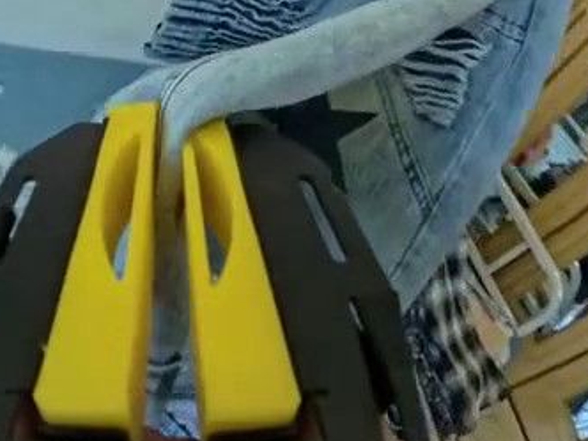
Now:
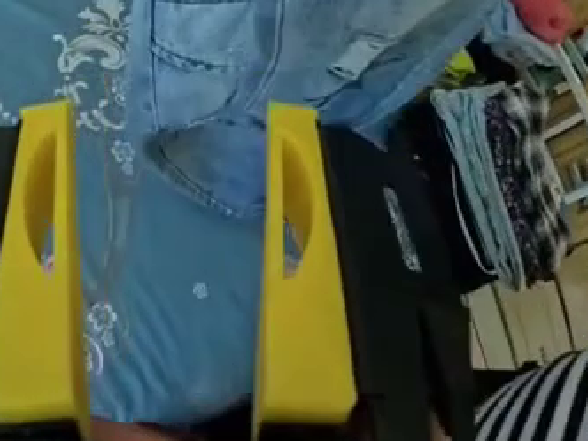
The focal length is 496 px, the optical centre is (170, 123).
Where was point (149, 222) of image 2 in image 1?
hidden
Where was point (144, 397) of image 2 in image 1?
out of view
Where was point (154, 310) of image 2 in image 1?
out of view
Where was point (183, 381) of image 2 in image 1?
out of view
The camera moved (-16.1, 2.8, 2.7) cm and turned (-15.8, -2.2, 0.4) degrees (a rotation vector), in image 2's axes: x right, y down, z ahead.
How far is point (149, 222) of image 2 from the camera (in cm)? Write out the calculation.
In image 1: hidden, so can't triangulate
Estimated depth ≈ 67.2 cm
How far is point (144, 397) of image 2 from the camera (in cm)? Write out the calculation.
In image 1: out of view, so can't triangulate
Estimated depth ≈ 56.0 cm
